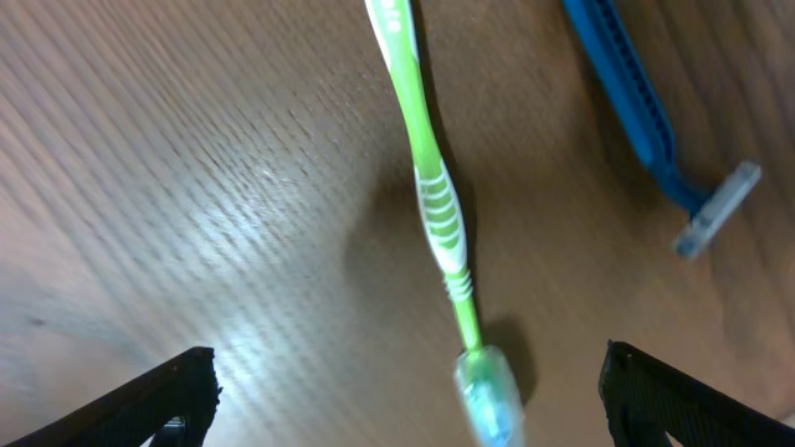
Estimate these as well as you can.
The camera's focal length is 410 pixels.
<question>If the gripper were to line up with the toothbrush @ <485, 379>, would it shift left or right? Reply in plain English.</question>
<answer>Right, that's it.</answer>
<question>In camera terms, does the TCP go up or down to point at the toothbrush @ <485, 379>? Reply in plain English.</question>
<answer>Shift down, then it points at the toothbrush @ <485, 379>.</answer>
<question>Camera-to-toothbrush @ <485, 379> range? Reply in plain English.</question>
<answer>Approximately 14.8 centimeters.</answer>
